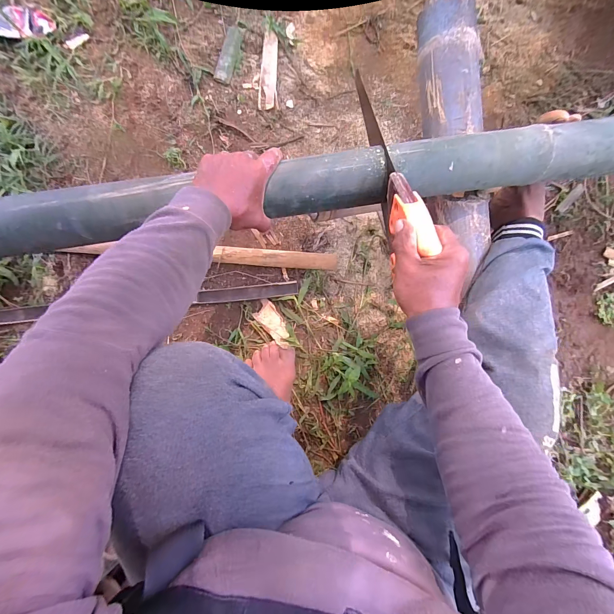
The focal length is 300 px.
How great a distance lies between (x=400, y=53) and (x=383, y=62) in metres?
0.053

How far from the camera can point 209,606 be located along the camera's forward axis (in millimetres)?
163

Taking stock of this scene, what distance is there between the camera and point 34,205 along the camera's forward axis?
427mm

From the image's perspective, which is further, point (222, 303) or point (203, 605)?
point (222, 303)

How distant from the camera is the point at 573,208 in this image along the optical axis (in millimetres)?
717

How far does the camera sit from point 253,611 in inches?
6.48

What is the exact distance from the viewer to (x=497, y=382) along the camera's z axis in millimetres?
388

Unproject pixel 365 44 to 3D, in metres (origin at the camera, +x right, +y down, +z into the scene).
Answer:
(0.141, -0.638, 0.741)

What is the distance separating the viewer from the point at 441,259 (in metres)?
0.312

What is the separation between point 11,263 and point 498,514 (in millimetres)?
870

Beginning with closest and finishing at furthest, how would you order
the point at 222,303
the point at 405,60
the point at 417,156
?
the point at 417,156, the point at 222,303, the point at 405,60

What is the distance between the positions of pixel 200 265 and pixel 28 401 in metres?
0.206

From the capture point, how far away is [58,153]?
25.12 inches

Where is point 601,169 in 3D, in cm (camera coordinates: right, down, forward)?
(44.7, -20.9, 46.3)

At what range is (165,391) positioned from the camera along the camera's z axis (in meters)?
0.209

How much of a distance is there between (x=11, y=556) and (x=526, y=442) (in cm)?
34.8

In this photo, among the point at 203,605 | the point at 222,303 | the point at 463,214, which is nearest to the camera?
the point at 203,605

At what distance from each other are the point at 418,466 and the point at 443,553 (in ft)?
0.297

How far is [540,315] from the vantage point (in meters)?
0.442

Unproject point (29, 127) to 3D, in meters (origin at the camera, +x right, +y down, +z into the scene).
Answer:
(-0.582, -0.376, 0.638)

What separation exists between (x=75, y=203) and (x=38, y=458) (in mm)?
405

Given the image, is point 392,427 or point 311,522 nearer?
point 311,522

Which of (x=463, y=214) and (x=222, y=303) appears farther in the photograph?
(x=222, y=303)
